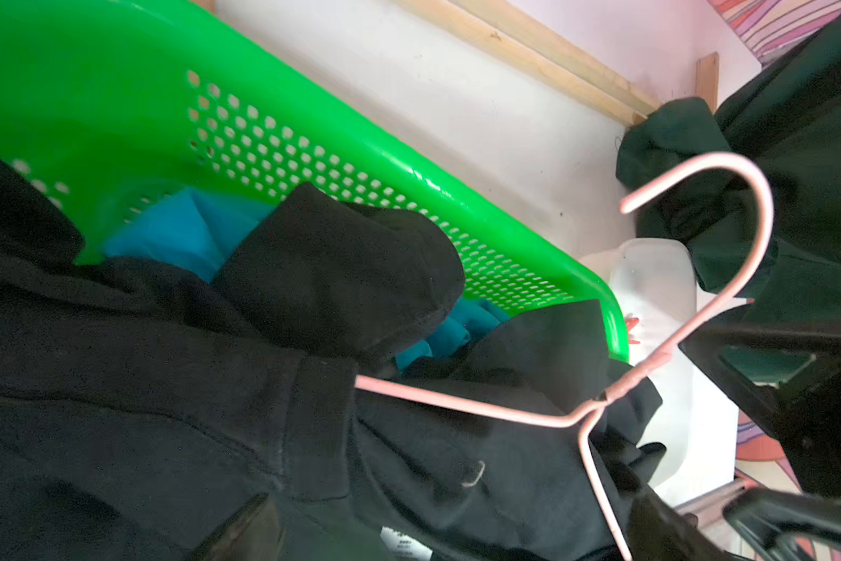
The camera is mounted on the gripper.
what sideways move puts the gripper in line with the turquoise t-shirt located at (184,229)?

11 cm to the left

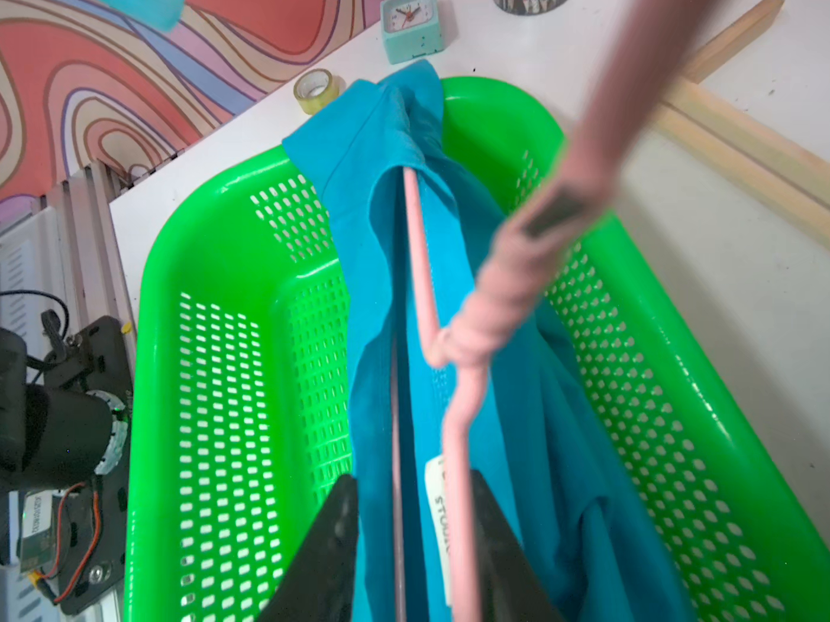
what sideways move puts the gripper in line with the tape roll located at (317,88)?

11 cm to the left

